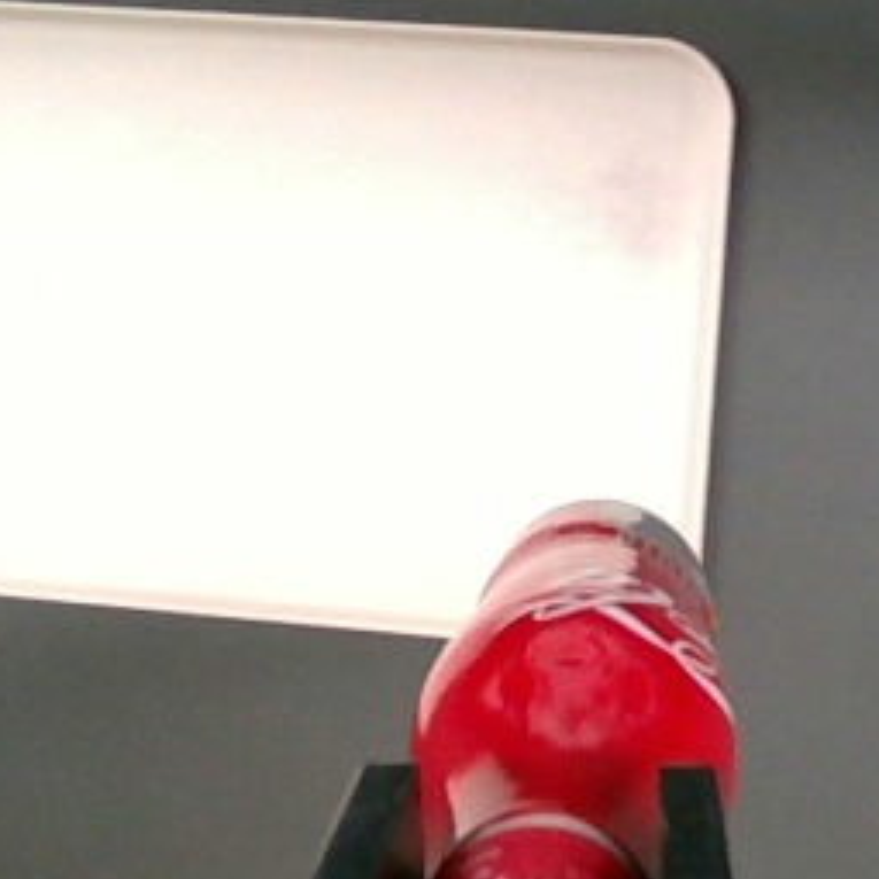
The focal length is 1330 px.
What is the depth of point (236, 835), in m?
0.60
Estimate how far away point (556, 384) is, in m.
0.58
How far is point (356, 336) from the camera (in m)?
0.59
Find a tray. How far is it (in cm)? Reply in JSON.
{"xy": [174, 315], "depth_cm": 59.6}
